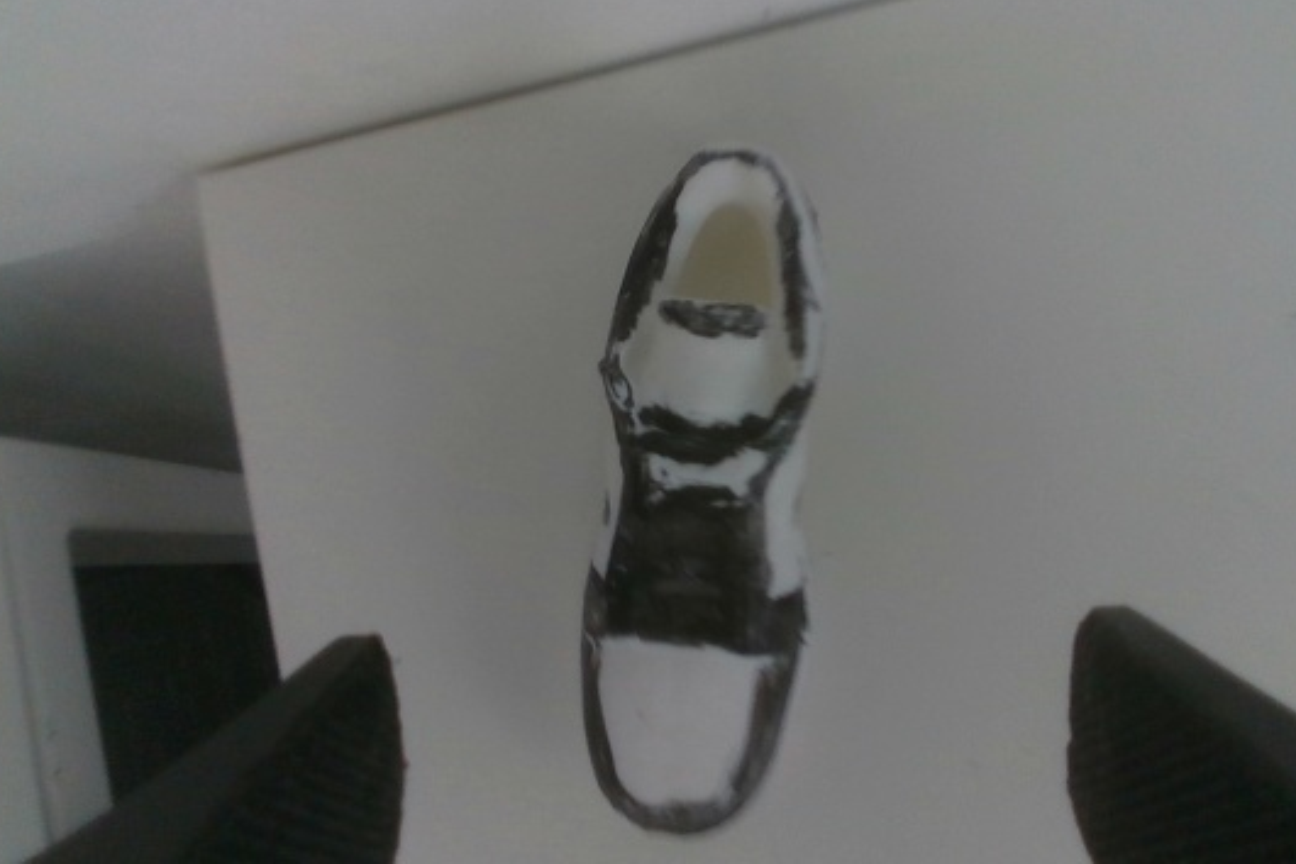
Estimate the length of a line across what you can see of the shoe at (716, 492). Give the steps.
Actual size: about 4.5 cm
Edges: (617, 487), (795, 496)
Apparent size = sqrt((795 - 617)^2 + (496 - 487)^2) = 178 px
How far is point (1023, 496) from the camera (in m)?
0.30
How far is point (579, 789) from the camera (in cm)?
30.1
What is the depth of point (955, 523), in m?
0.30
